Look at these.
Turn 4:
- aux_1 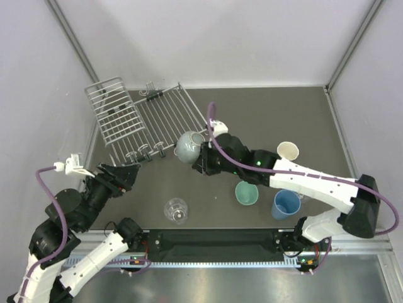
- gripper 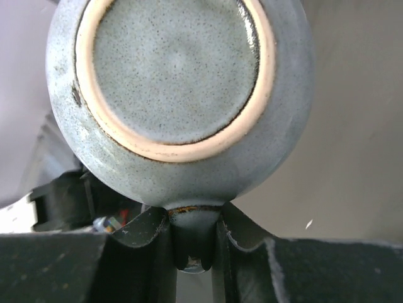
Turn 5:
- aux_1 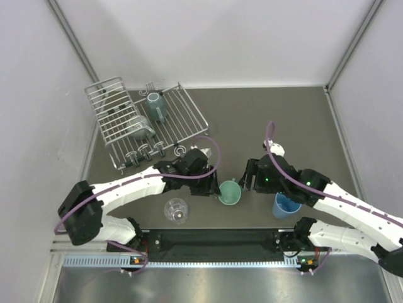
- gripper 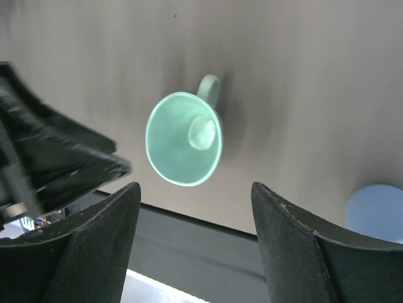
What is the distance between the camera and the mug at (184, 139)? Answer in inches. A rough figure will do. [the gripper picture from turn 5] approximately 12 in
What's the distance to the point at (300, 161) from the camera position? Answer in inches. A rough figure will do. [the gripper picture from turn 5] approximately 10 in
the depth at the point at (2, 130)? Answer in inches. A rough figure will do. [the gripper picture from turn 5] approximately 6 in
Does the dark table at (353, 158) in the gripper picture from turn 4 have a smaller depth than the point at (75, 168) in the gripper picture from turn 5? no
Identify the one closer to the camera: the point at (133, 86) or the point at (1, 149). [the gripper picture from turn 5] the point at (1, 149)
